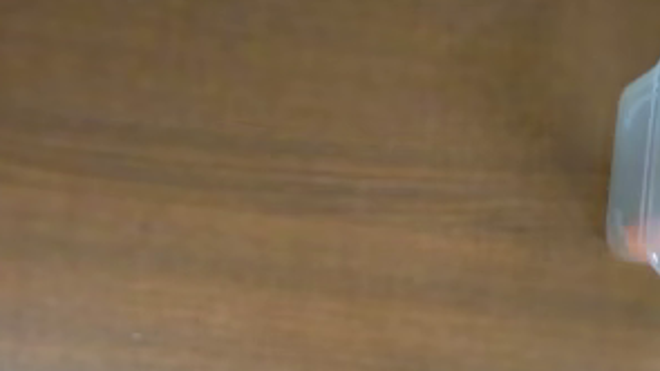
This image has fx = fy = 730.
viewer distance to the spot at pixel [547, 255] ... 43.9 centimetres.
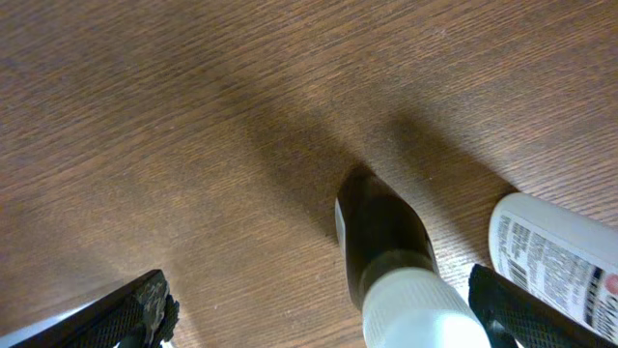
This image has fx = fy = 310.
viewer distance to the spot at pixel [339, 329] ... 20.0 centimetres.
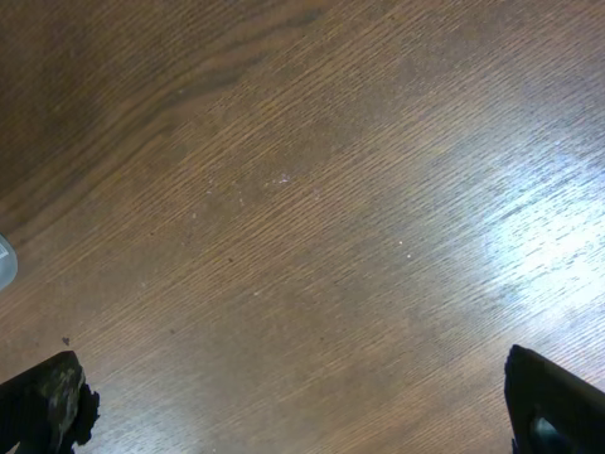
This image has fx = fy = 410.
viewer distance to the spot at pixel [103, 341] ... 25.9 centimetres.
